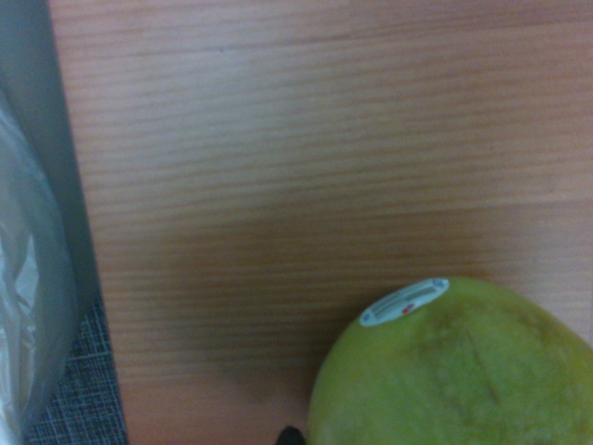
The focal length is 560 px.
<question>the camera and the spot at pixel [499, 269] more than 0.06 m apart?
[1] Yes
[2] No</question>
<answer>1</answer>
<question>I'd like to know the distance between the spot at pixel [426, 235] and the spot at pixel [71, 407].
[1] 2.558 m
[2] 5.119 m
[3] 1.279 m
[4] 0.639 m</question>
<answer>4</answer>
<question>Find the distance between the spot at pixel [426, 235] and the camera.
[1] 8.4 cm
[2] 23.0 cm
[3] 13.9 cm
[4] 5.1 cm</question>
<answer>3</answer>
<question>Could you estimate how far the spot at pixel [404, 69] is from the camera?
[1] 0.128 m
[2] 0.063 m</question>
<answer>1</answer>
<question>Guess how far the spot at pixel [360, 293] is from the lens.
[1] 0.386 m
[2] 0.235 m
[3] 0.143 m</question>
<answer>3</answer>
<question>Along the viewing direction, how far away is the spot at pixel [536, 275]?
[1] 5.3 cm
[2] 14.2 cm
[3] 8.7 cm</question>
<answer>2</answer>
